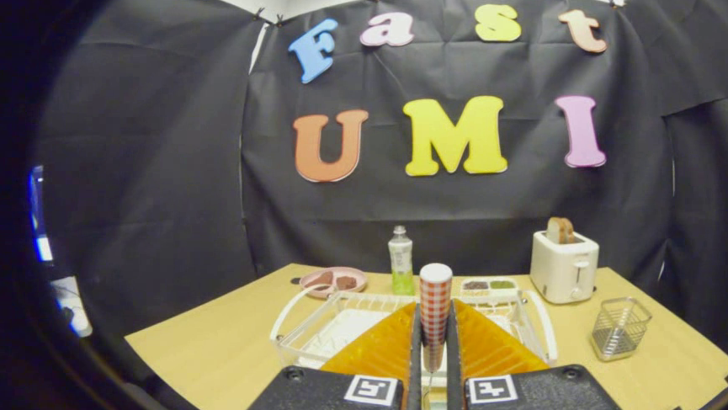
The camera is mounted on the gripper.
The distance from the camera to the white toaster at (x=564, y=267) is 18.3 inches.
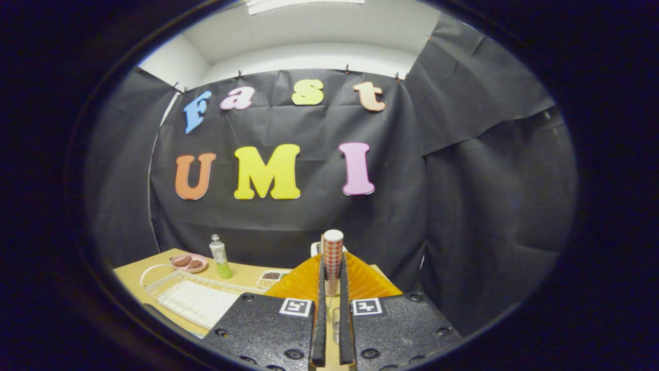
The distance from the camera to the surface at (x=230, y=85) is 29.8 inches.
